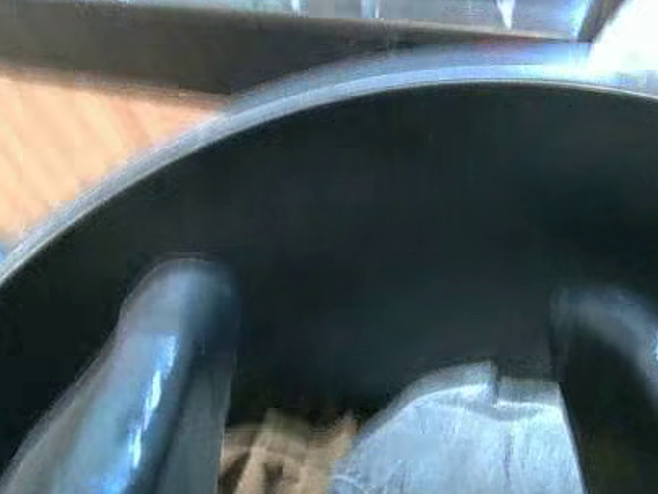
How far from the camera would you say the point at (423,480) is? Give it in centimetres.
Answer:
approx. 28.4 centimetres
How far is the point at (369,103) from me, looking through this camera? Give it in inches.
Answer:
approx. 7.8 inches
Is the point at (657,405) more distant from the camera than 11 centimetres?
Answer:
no
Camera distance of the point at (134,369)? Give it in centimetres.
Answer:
approx. 7.0 centimetres
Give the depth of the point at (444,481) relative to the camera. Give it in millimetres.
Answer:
approx. 283 millimetres
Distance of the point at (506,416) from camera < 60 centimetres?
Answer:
yes
